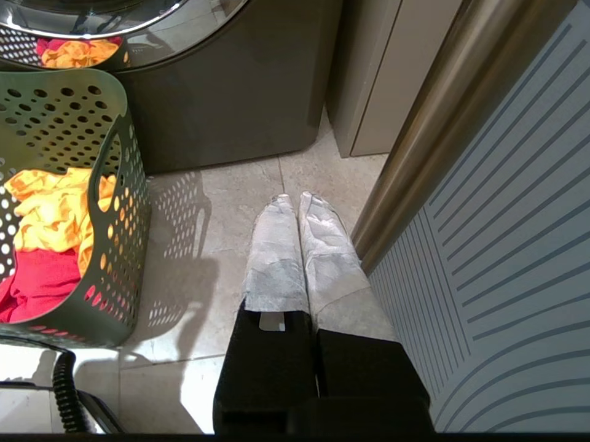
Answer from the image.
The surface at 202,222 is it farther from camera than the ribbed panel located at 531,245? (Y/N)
Y
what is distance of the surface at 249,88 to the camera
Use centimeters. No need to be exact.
roughly 65 centimeters
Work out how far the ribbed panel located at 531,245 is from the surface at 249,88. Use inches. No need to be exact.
roughly 21 inches
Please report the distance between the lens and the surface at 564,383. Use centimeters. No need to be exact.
roughly 20 centimeters
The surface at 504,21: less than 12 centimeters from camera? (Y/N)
N
